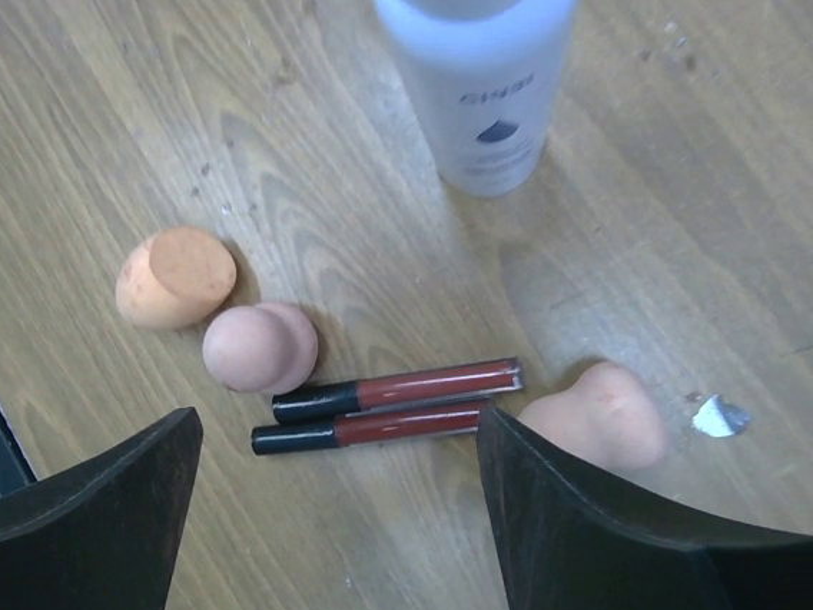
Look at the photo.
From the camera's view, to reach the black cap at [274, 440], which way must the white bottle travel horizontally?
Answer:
left
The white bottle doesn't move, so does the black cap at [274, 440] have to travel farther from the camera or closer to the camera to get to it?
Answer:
closer
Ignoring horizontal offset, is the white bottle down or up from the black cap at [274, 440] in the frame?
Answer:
up
